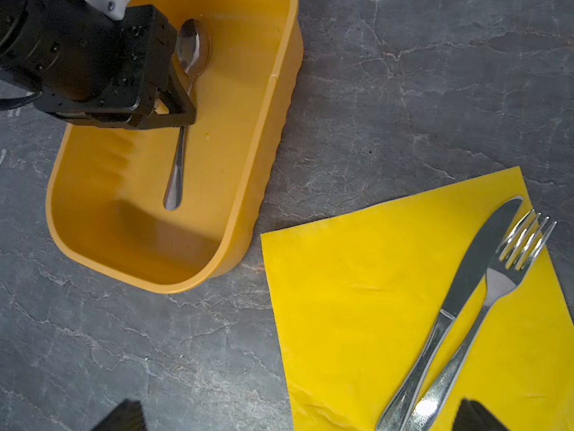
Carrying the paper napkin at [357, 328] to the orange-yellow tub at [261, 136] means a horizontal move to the left in the frame.
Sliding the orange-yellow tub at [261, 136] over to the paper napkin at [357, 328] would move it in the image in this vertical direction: down.
